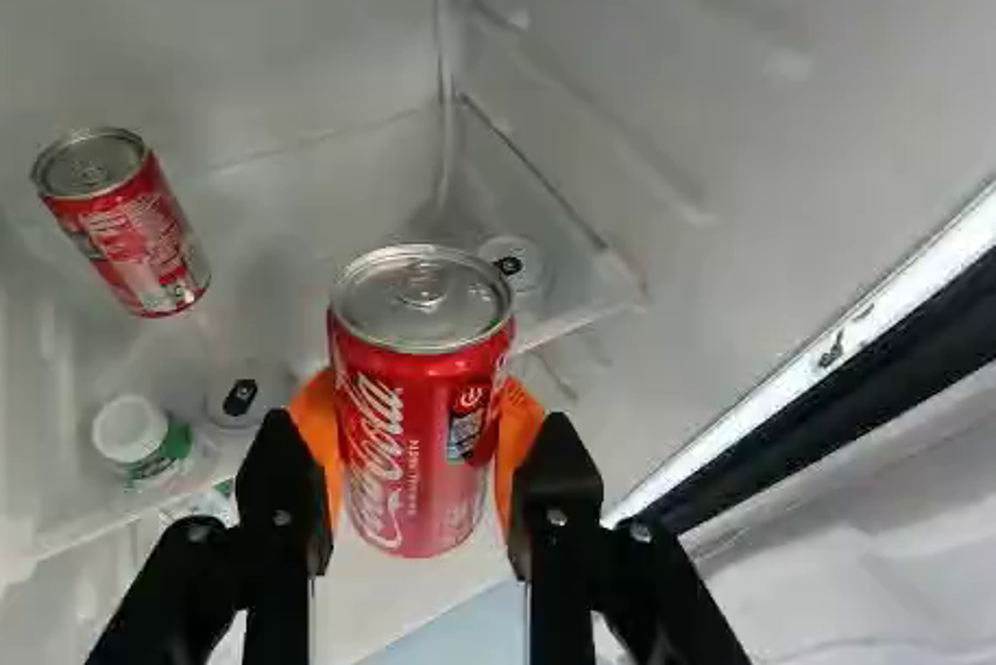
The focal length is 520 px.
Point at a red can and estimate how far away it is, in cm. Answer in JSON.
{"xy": [410, 336], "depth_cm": 12.6}
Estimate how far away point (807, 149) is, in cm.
21.9
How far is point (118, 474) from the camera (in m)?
0.324
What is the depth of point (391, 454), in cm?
15.1
